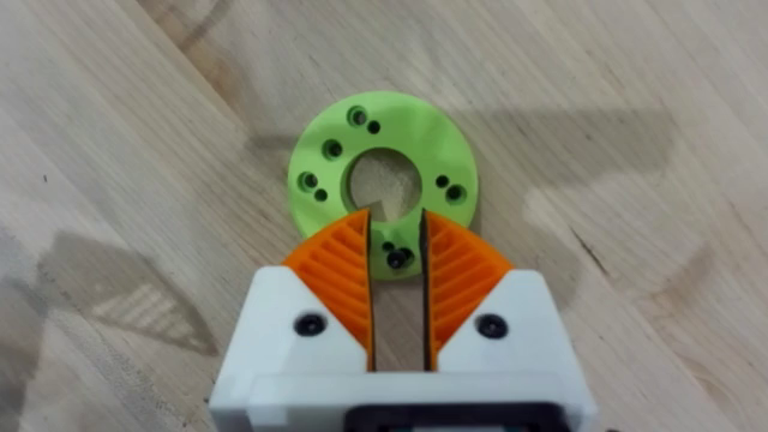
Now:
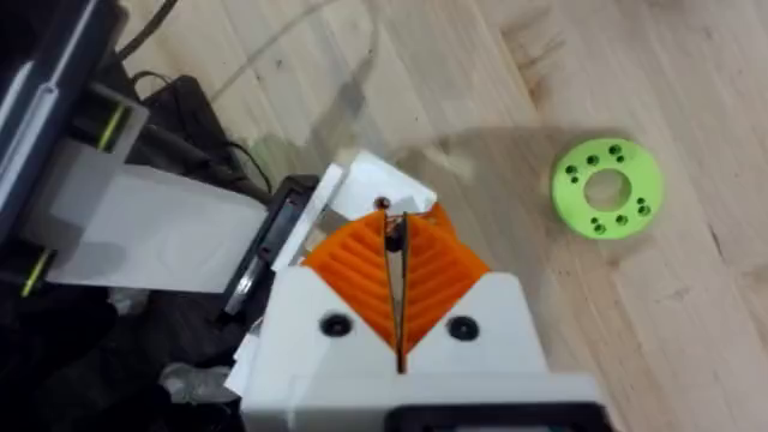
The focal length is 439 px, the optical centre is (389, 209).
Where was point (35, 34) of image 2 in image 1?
out of view
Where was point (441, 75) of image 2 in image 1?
[58, 91]
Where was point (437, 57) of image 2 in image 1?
[41, 62]
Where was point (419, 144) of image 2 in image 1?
[66, 218]
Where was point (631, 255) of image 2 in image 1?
hidden
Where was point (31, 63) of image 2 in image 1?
out of view
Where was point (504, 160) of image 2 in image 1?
[211, 208]
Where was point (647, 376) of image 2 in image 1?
out of view
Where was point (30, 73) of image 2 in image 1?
out of view
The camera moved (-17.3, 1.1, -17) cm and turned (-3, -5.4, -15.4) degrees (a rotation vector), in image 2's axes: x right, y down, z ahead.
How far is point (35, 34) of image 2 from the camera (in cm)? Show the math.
In image 1: out of view, so can't triangulate
Depth by eye ≈ 13.4 cm
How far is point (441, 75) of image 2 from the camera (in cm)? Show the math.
In image 1: (58, 91)
Lens distortion: small
Without the rotation = (58, 91) rotated by (3, 5.4, 15.4) degrees = (156, -1)
Disparity in x = 156 - 441 = -285 px
Pixels from centre = 156 - 389 = -233 px
Depth = (focal length × move right - pixels from centre × move ahead) / disparity = (439 × (-17.3) - (-233) × (-17)) / (-285) = (-7594.7 - 3961) / (-285) = -11555.7 / (-285) = 40.5 cm
